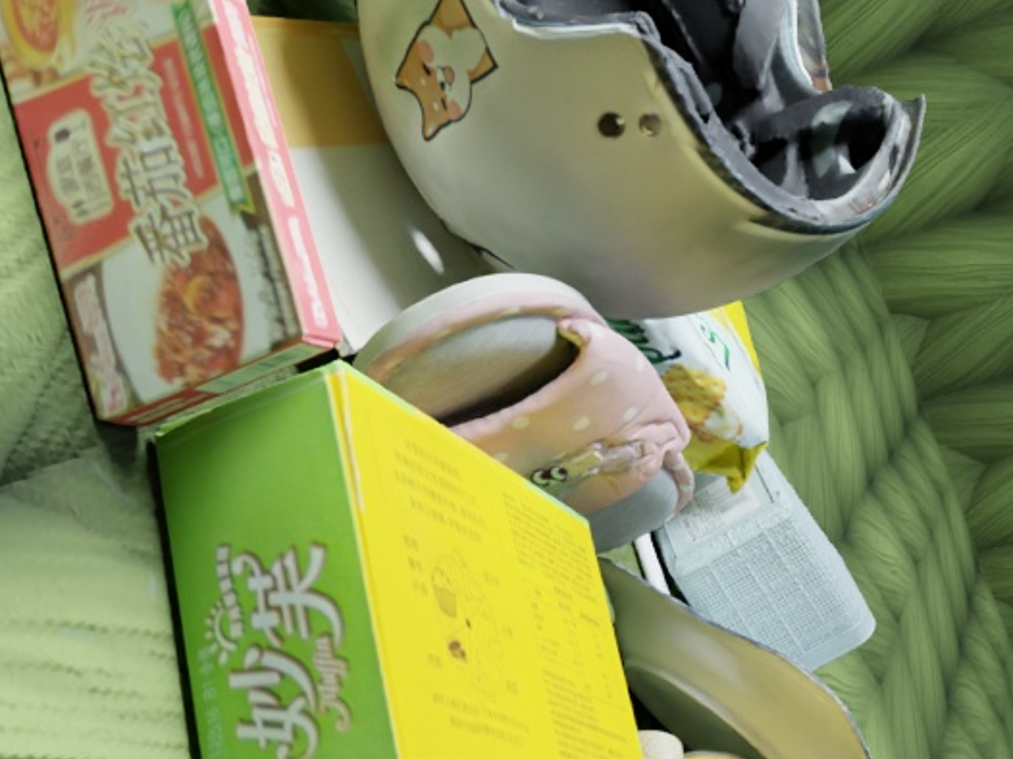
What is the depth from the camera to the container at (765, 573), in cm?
103.2
